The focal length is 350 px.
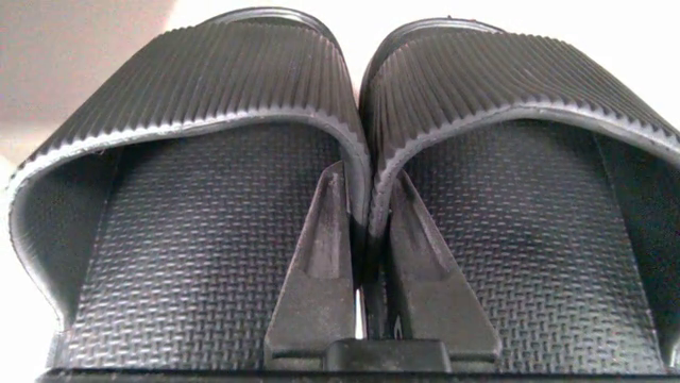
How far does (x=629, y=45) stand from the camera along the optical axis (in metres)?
0.35

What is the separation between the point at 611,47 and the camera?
352mm

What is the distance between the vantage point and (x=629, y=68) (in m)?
0.37

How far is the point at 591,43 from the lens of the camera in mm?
345

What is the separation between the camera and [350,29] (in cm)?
30.7

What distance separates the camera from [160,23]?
29.9 cm

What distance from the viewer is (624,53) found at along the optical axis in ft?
1.17
